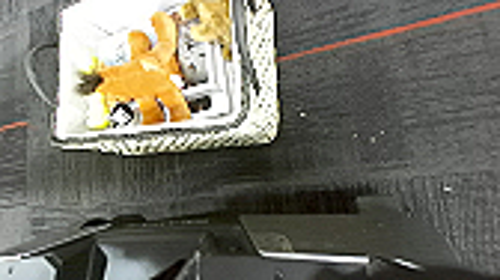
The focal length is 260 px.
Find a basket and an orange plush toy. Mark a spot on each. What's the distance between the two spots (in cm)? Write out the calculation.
Basket: at (239, 123), depth ≈ 34.9 cm
Orange plush toy: at (138, 81), depth ≈ 43.2 cm
Gap in the image plane ≈ 18.5 cm
Depth gap = 43.2 - 34.9 = 8.3 cm
Distance = sqrt(gap in the image plane^2 + depth gap^2) = sqrt(18.5^2 + 8.3^2) = 20.3 cm
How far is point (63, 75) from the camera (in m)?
0.498
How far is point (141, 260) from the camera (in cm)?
32.8
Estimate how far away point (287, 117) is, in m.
0.503
